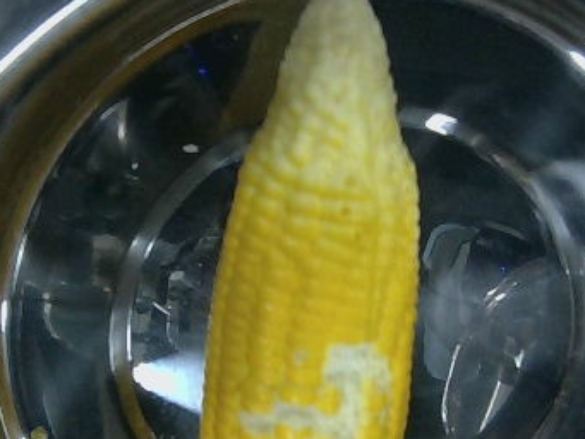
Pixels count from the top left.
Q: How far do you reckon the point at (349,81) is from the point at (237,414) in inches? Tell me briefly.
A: Straight line: 3.0 inches.
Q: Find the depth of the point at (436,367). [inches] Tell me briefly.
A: 9.2 inches from the camera.
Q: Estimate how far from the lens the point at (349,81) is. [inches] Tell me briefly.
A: About 6.7 inches from the camera.
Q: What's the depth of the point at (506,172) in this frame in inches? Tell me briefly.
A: 8.7 inches, roughly.
